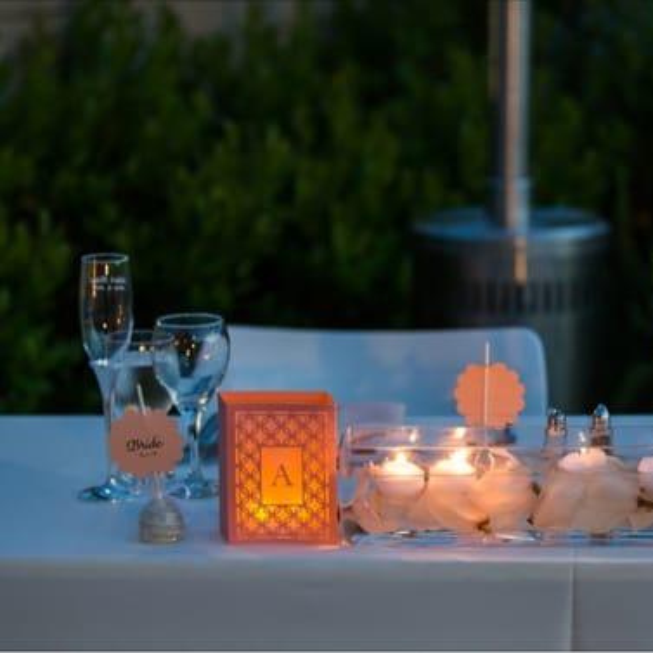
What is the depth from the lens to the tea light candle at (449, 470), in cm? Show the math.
Edges: (428, 471), (476, 471)
Physical size across the line of sight: about 4.2 cm
Size in pixels = 476 - 428 = 48 px
Focal length: about 4140 px
Depth = focal length * physical size / size in pixels = 4140 * 4.2 / 48 = 362.2 cm
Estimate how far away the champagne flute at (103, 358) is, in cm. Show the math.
Edges: (106, 252), (106, 500)
Physical size across the line of sight: about 22.9 cm
Size in pixels = 500 - 252 = 248 px
Depth = focal length * physical size / size in pixels = 4140 * 22.9 / 248 = 382.3 cm
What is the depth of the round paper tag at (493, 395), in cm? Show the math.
Edges: (452, 394), (525, 394)
Physical size across the line of sight: about 6.6 cm
Size in pixels = 525 - 452 = 73 px
Depth = focal length * physical size / size in pixels = 4140 * 6.6 / 73 = 374.3 cm
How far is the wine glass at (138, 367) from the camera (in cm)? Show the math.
Edges: (140, 328), (140, 408)
Physical size across the line of sight: about 7.4 cm
Size in pixels = 408 - 328 = 80 px
Depth = focal length * physical size / size in pixels = 4140 * 7.4 / 80 = 382.9 cm
